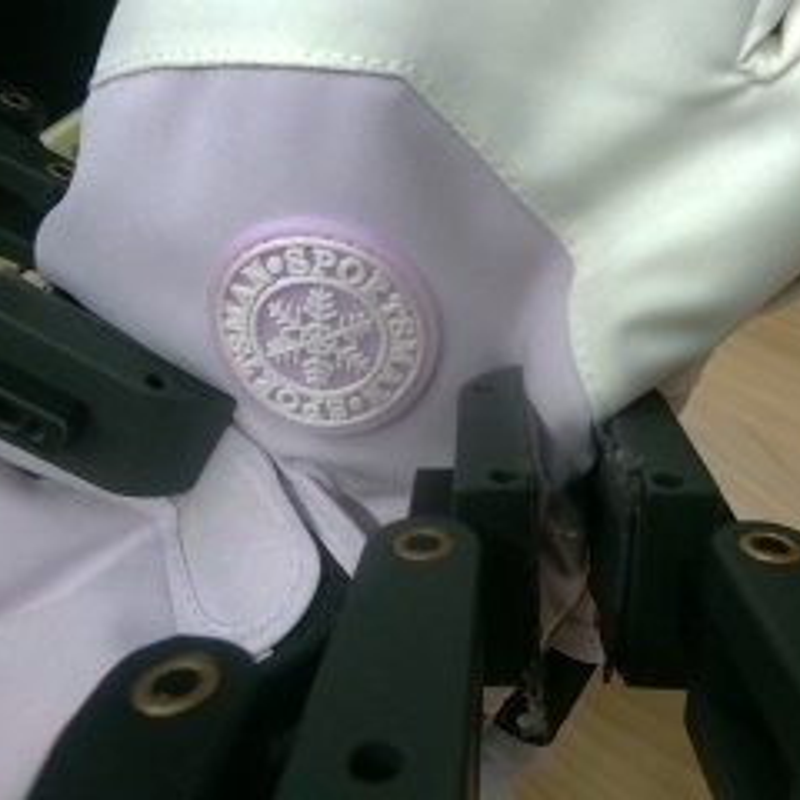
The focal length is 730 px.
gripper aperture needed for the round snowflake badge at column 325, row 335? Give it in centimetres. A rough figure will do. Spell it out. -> three centimetres
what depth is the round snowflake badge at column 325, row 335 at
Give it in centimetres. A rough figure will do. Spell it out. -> nine centimetres
